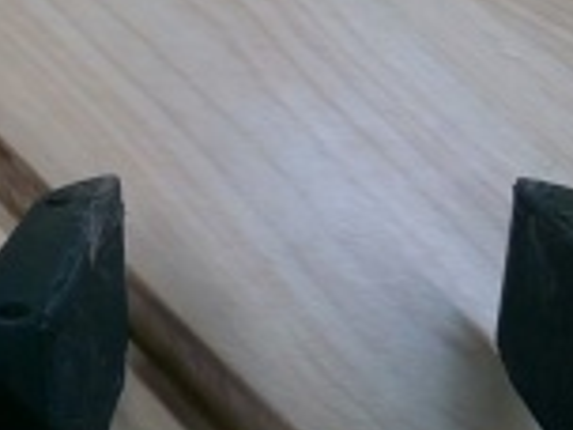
i need the depth for pixel (473, 111)
[centimetres] Just the number.
13.2
Checking: how far is pixel (427, 235) from my camera right now, in centimetres? Just the number.
12.1
How much distance lies between pixel (382, 243) and pixel (450, 394), point to point, in centimetres? Just the number.
2.4
From this vantage point, how far off is pixel (450, 394), in centimetres? Just the number.
10.9
what is distance of pixel (382, 243) to the camera
[centimetres] Just the number.
12.0
